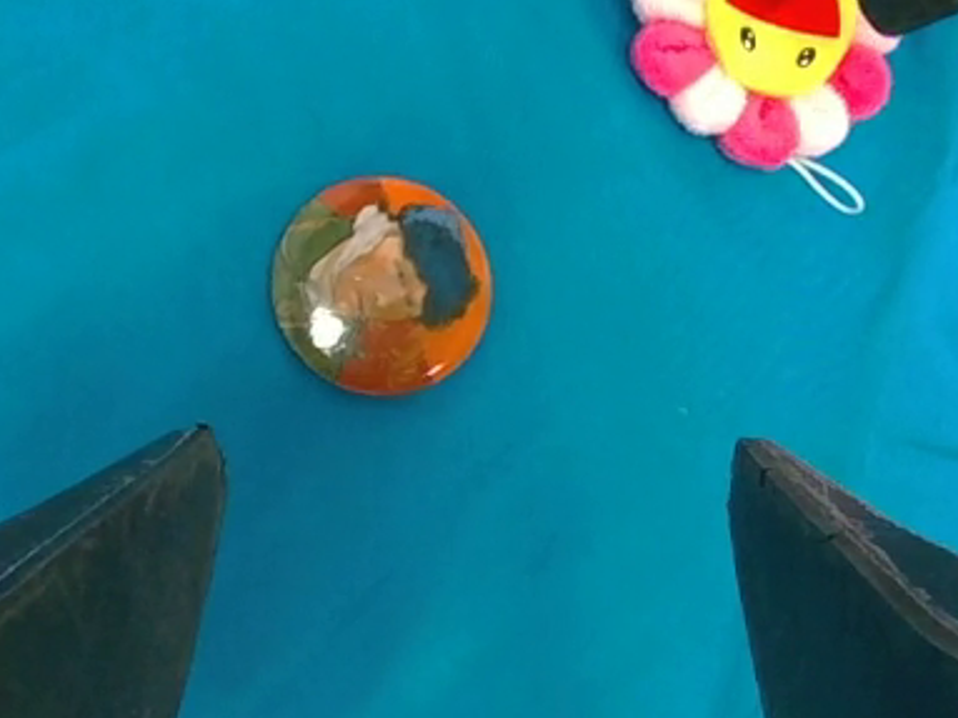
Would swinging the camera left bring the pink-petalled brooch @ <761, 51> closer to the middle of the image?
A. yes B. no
B. no
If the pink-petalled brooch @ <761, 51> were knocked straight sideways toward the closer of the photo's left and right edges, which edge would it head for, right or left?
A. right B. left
A. right
